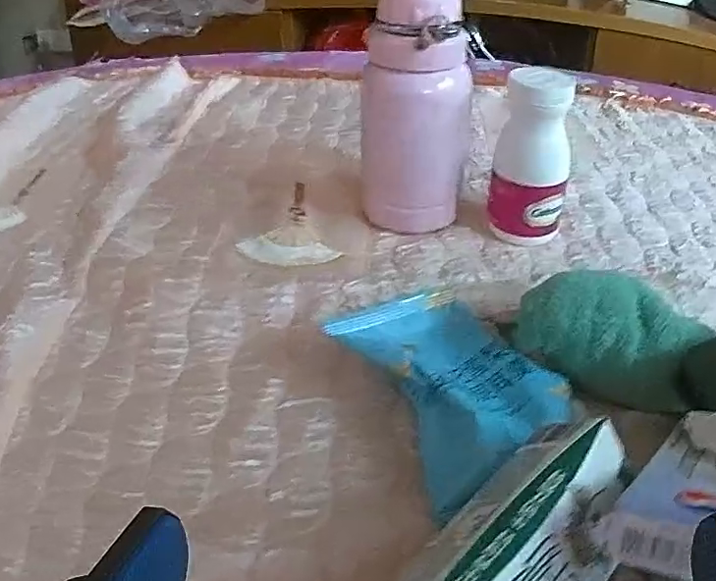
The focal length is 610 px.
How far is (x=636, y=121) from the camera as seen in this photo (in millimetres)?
559

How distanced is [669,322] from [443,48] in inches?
7.56

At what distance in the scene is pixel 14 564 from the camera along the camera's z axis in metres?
0.216

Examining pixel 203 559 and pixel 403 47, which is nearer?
pixel 203 559

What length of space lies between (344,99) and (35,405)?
1.398 feet

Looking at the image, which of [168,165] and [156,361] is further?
[168,165]

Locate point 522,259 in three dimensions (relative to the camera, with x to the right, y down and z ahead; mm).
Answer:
(101, -20, 368)

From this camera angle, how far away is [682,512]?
0.152 meters

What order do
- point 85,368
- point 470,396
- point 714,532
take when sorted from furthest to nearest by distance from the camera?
1. point 85,368
2. point 470,396
3. point 714,532

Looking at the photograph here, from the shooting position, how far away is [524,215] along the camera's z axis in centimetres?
36.6

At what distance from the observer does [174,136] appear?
1.784 feet

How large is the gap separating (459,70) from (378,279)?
133 millimetres

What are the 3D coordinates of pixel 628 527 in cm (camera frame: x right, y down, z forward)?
(7.8, 6.9, 15.5)

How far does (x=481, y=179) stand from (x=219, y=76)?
1.266 feet

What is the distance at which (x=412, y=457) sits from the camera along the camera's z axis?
25.5cm

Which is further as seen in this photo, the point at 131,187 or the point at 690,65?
the point at 690,65

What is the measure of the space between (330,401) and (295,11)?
1347 mm

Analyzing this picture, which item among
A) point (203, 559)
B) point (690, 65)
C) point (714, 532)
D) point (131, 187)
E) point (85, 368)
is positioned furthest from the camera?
point (690, 65)

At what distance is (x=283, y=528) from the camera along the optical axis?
23.1 cm

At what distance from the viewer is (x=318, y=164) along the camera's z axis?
1.573 feet

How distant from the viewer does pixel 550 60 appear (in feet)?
4.692

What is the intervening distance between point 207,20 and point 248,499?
140.8 cm

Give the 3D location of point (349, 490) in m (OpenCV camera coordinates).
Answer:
(-0.005, 0.083, 0.245)
